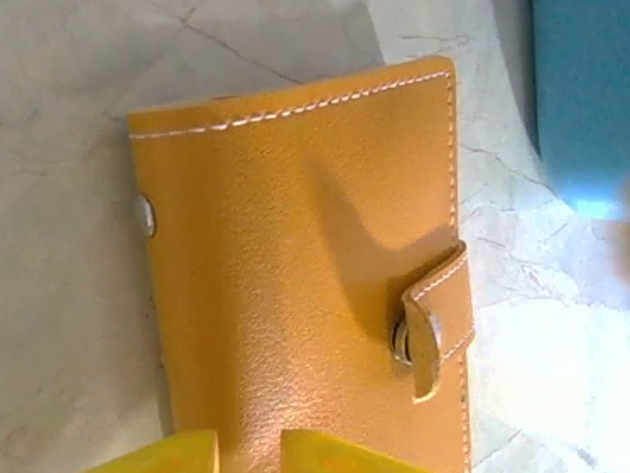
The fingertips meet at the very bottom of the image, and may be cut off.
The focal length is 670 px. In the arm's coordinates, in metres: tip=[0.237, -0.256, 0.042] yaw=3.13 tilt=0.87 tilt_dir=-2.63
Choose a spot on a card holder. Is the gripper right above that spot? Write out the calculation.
Card holder: at (296, 299)
Spot straight below the gripper: (141, 420)
Error right in the image: about 0.017 m
Error up in the image: about 0.020 m
Image right, in the arm's axes = (cos(yaw), sin(yaw)) = (cos(3.13), sin(3.13)) = (-1.000, 0.012)
Image up, in the arm's axes = (-sin(yaw), cos(yaw)) = (-0.012, -1.000)
Move = error right * image right + error up * image up = 0.017 * (-1.000, 0.012) + 0.020 * (-0.012, -1.000) = (-0.017, -0.020) m
New position = tip + move = (0.237, -0.256) + (-0.017, -0.020) = (0.220, -0.276) m
Distance to move = sqrt((-0.017)^2 + (-0.020)^2) = 0.026 m
Lined up (within 0.02 m)? 0.026 >= 0.02, so no
